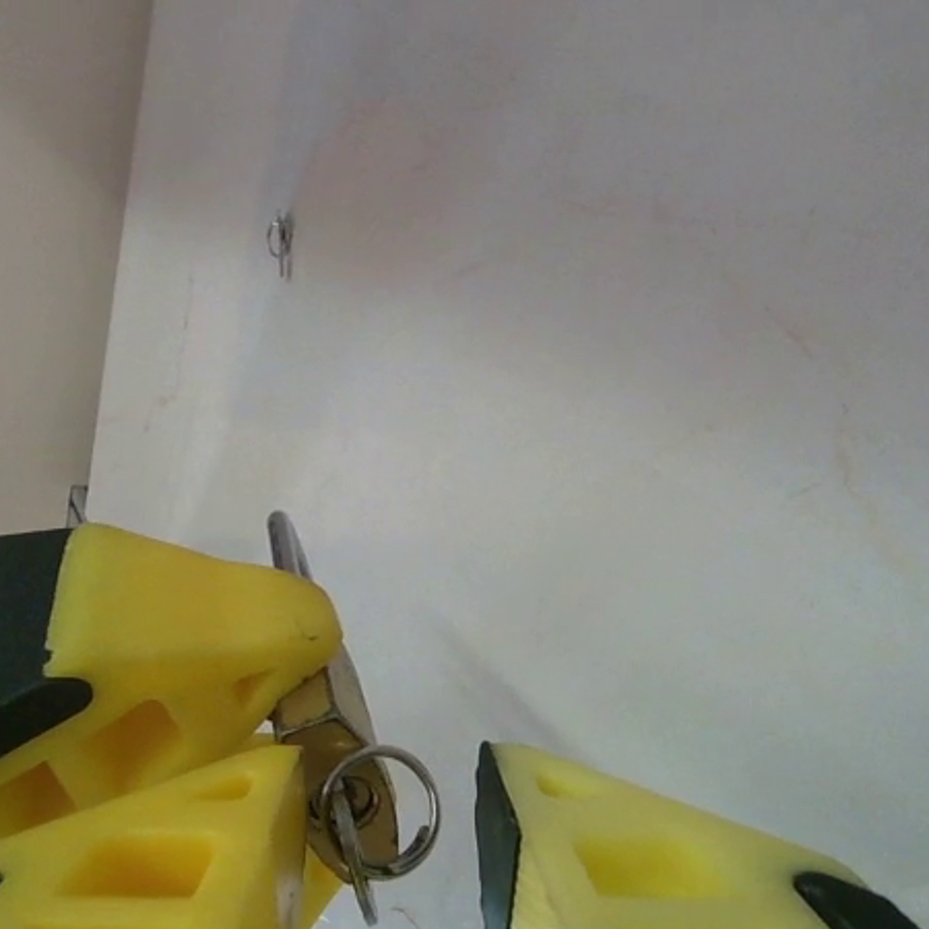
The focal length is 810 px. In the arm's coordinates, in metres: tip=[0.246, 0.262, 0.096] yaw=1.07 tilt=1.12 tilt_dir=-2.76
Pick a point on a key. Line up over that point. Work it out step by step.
Key: pixel (349, 824)
Spot straight below the gripper: (818, 729)
Offset right in the picture ~ -0.014 m
Offset up in the picture ~ -0.008 m
Picture right, in the arm's axes = (cos(yaw), sin(yaw)) = (cos(1.07), sin(1.07)) = (0.480, 0.877)
Picture up, in the arm's axes = (-sin(yaw), cos(yaw)) = (-0.877, 0.480)
Move = offset right * picture right + offset up * picture up = -0.014 * (0.480, 0.877) + (-0.008) * (-0.877, 0.480) = (0.000, -0.016) m
Goal = tip + move = (0.246, 0.262) + (0.000, -0.016) = (0.246, 0.246) m
Distance to move = sqrt(0.000**2 + (-0.016)**2) = 0.016 m
Lined up to begin with (within 0.02 m)? 0.016 < 0.02, so yes
